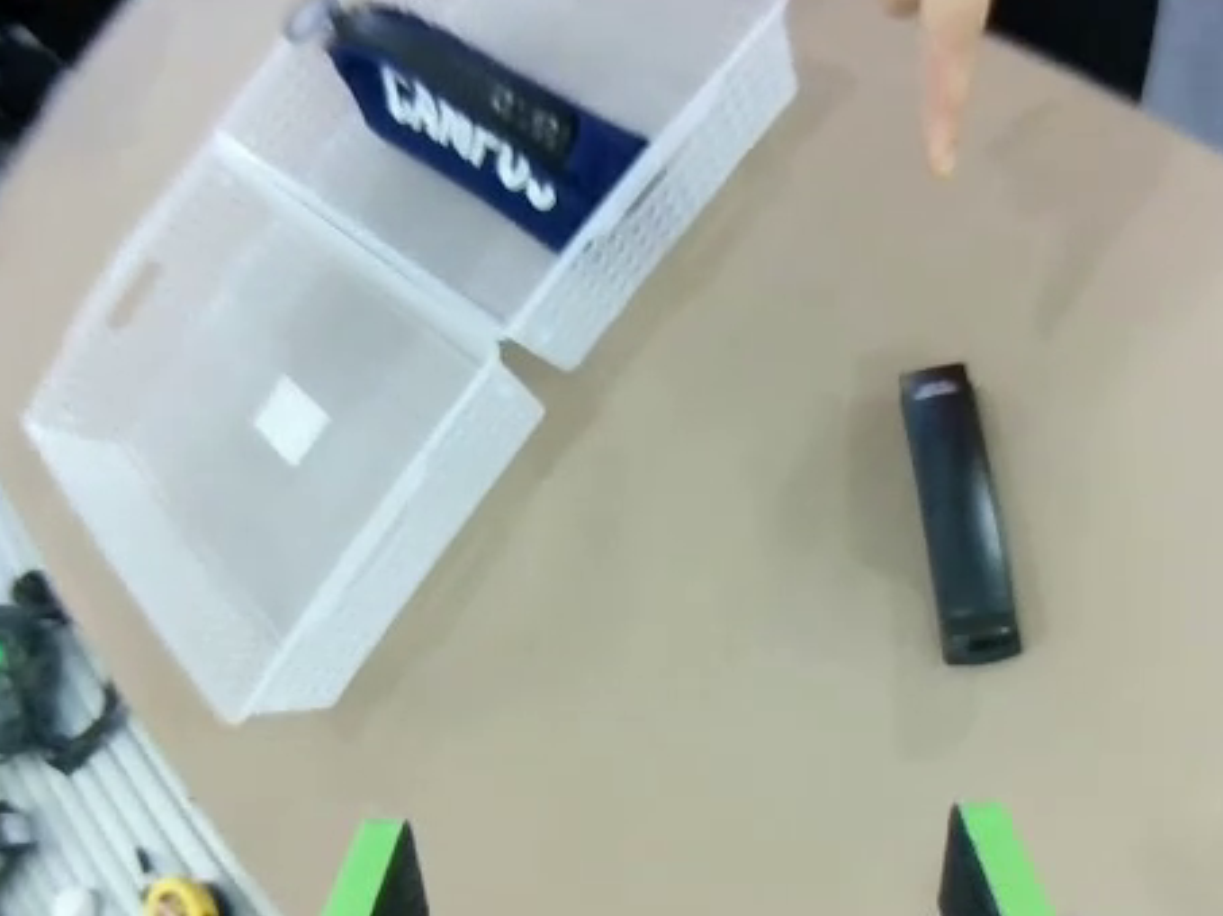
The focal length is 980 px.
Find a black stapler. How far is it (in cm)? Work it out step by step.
Location: (962, 514)
Endpoints: (935, 365), (985, 664)
Size in the image = sqrt((985 - 935)^2 + (664 - 365)^2) = 303 px
True size ≈ 12.2 cm
Depth = focal length * true size / size in the image = 980 * 12.2 / 303 = 39.5 cm
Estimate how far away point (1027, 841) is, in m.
0.370
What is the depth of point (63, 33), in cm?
149.7
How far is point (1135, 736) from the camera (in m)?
0.363
